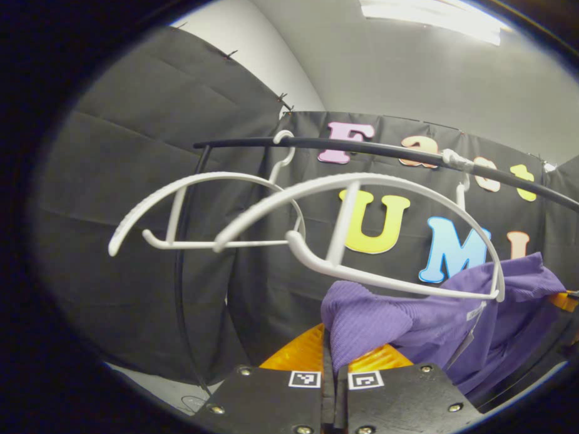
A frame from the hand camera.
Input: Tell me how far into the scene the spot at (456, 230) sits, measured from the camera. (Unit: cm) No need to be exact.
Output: 68 cm
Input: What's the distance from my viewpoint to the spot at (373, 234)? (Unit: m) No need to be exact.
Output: 0.86 m
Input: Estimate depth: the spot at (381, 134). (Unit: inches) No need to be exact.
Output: 39 in
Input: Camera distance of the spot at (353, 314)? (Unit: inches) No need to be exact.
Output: 4 in
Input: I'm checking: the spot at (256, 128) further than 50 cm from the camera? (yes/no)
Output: yes
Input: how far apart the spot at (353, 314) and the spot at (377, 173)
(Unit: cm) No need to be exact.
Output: 99 cm
